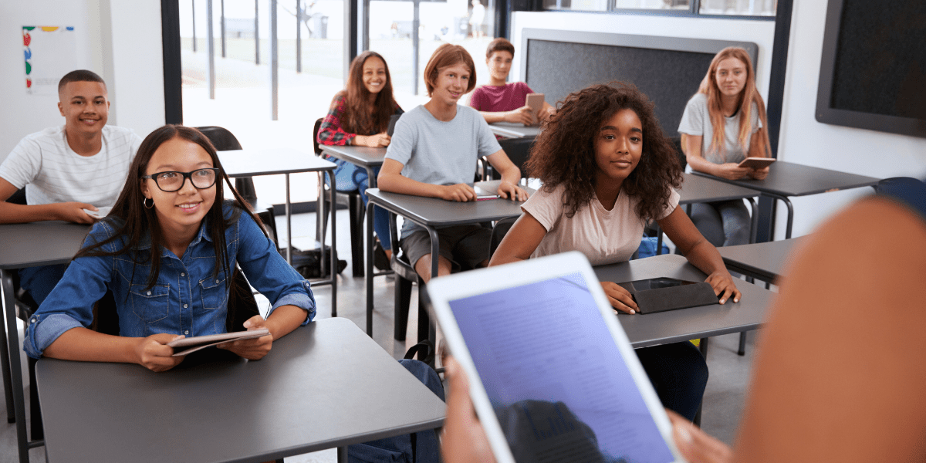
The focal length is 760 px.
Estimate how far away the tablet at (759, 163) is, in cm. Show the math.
Edges: (740, 161), (772, 163)
True size: about 14.5 cm
Apparent size = sqrt((772 - 740)^2 + (163 - 161)^2) = 32 px
Distance = focal length * true size / apparent size = 760 * 14.5 / 32 = 344.4 cm
